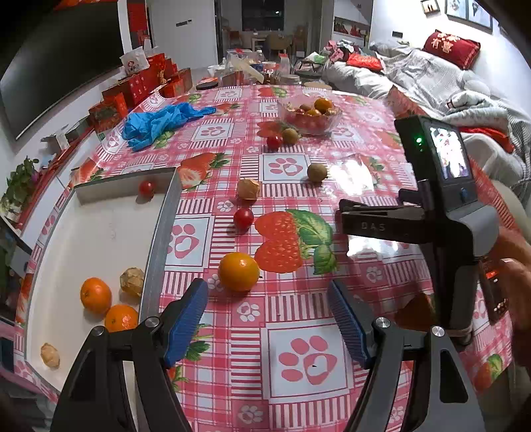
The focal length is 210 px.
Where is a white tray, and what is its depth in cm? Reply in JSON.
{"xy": [104, 233], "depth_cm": 20.9}
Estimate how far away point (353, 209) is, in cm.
18.5
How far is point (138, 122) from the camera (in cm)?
36.4
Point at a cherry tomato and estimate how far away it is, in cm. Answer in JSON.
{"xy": [244, 218], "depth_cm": 20.9}
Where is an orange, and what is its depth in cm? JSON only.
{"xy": [238, 269], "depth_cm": 16.1}
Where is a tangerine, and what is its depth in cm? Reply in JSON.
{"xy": [120, 317], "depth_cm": 12.6}
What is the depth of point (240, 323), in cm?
16.2
